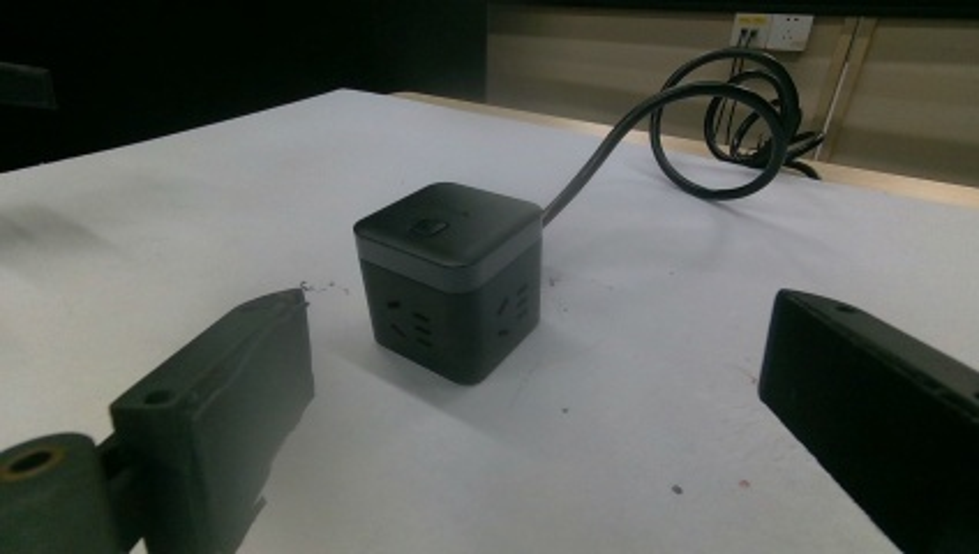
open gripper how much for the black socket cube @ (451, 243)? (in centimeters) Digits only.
7.3
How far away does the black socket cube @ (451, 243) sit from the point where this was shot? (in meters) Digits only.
0.181
